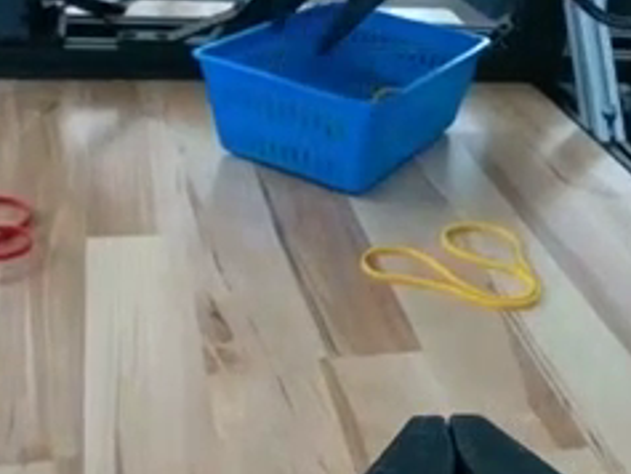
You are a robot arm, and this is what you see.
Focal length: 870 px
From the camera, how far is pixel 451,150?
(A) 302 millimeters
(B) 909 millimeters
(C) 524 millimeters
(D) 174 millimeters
C
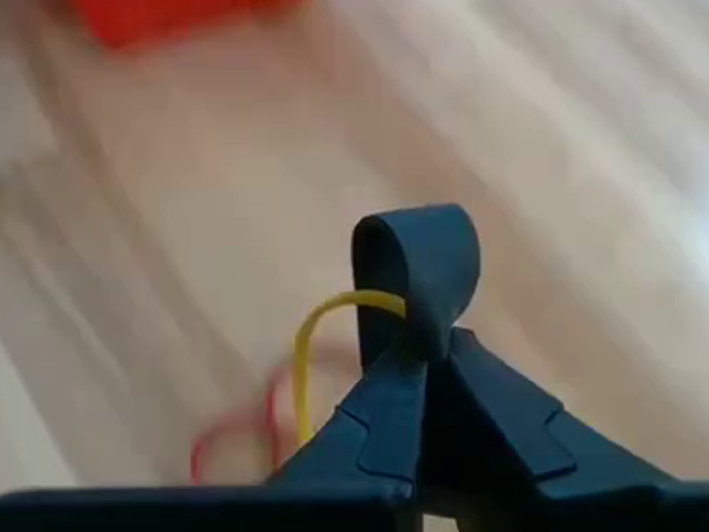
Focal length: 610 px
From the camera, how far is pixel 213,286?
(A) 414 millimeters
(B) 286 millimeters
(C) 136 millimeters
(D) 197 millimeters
D
